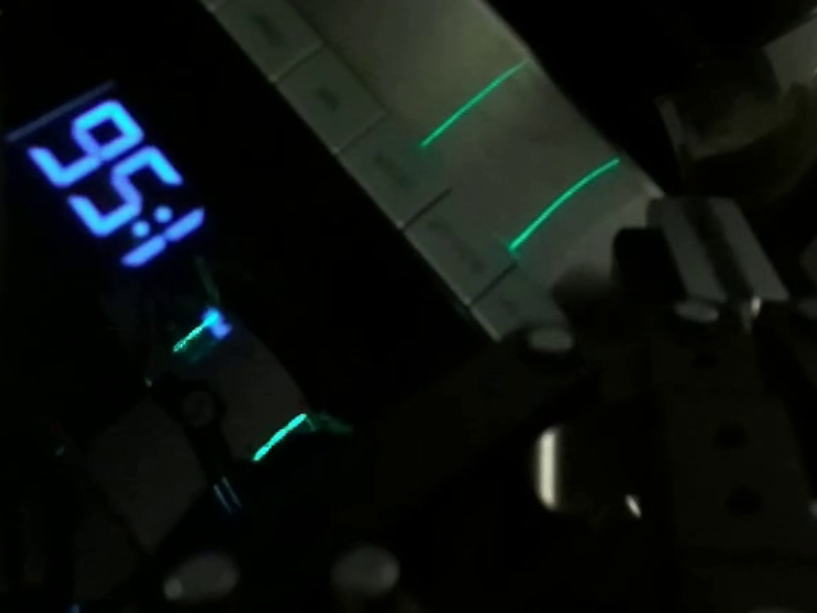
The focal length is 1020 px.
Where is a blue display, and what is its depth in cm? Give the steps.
Position in the image: (121, 184)
Endpoints: (60, 110), (168, 246)
Size in pixels = sqrt((168 - 60)^2 + (246 - 110)^2) = 174 px
Physical size ≈ 2.7 cm
Depth = focal length * physical size / size in pixels = 1020 * 2.7 / 174 = 15.8 cm
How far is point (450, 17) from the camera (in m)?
0.185
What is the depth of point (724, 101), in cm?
25.1
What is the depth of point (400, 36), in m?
0.179
